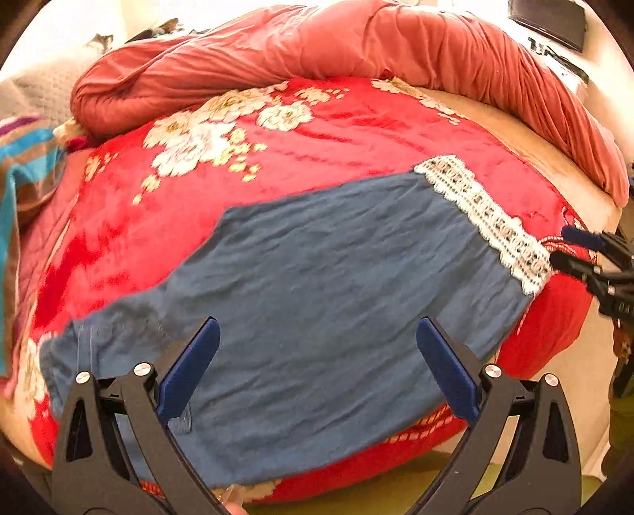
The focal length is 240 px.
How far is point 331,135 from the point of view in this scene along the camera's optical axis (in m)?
0.355

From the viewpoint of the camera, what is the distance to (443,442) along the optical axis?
12.7 cm

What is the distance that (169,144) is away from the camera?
37.6 centimetres

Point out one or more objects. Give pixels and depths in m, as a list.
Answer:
- red floral blanket (317,135): 0.356 m

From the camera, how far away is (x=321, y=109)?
41.5 cm

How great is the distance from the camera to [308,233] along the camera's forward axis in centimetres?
21.9

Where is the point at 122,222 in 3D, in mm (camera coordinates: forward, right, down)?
(264, -275, -44)

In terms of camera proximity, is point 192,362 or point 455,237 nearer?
point 192,362

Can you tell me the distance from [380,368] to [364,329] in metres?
0.031

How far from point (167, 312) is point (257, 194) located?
0.162m

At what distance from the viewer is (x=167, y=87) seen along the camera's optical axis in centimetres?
44.2

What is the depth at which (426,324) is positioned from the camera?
0.325 feet

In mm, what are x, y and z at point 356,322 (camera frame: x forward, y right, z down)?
(171, 29, 50)

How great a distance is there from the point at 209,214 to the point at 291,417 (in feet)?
0.728

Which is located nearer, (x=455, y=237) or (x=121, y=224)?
(x=455, y=237)

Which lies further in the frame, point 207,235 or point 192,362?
point 207,235

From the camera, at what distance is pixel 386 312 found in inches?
6.82

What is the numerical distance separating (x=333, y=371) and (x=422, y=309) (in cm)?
8.1
